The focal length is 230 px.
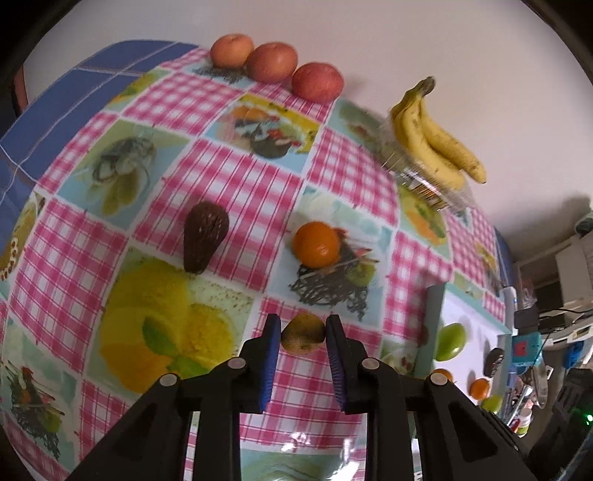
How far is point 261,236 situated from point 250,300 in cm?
5.6

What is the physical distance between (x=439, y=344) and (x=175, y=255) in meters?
0.282

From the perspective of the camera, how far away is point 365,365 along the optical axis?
73mm

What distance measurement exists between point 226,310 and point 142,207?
11.6 centimetres

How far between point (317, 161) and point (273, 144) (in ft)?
0.175

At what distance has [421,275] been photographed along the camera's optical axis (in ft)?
0.834

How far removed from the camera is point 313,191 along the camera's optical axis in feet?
0.737

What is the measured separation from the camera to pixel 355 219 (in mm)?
237

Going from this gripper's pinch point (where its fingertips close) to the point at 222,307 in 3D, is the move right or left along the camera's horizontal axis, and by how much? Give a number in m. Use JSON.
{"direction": "left", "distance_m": 0.058}

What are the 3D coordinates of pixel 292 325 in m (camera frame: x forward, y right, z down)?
(0.121, -0.004, 0.035)

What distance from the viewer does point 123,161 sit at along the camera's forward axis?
0.158 meters

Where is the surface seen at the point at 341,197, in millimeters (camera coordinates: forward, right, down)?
(236, 44, -68)

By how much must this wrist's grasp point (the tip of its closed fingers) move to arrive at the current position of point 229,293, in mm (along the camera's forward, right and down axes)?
(38, -54, -9)

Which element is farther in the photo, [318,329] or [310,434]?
[310,434]

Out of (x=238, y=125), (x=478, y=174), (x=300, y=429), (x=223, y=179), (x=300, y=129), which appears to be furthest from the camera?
(x=478, y=174)

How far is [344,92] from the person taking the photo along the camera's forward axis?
0.328 metres

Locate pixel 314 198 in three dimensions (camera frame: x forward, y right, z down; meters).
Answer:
(0.223, 0.015, -0.062)

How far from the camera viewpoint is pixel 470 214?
393 mm

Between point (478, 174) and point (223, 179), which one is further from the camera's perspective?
point (478, 174)

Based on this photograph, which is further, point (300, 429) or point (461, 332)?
point (461, 332)

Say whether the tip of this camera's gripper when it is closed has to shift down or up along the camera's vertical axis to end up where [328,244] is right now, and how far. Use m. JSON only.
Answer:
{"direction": "up", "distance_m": 0.047}

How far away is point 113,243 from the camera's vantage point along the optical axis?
13.9 centimetres

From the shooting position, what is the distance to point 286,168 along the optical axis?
0.727 ft

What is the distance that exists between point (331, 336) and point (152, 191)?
0.609 feet

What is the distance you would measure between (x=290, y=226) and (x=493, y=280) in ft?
1.459

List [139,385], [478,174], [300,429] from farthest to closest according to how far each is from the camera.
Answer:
[478,174], [300,429], [139,385]

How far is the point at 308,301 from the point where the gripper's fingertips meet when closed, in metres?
0.061
